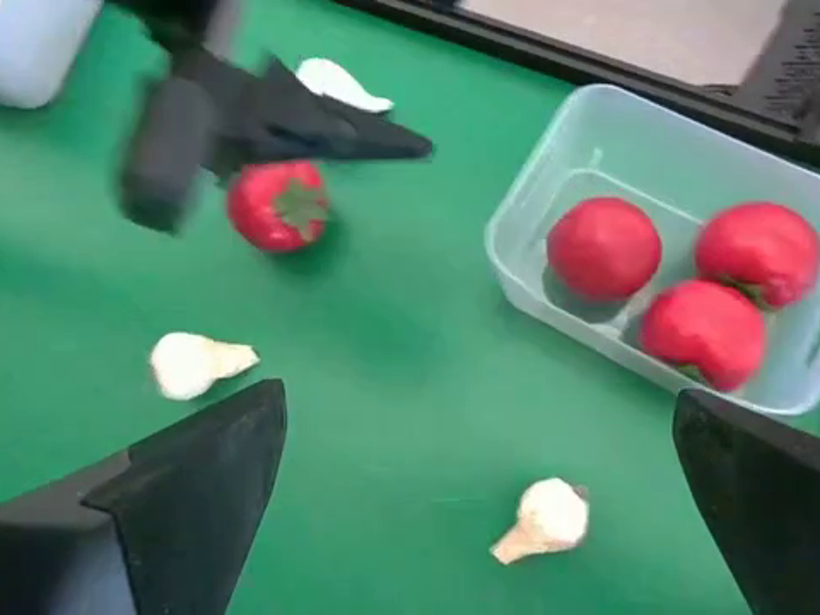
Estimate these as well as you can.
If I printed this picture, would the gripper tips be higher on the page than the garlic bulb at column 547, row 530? yes
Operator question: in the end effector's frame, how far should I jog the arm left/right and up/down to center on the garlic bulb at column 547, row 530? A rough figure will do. 5 centimetres to the right / 17 centimetres down
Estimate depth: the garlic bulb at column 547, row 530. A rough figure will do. 32 centimetres
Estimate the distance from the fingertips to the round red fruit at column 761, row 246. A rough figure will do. 28 centimetres
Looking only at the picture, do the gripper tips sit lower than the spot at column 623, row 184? yes
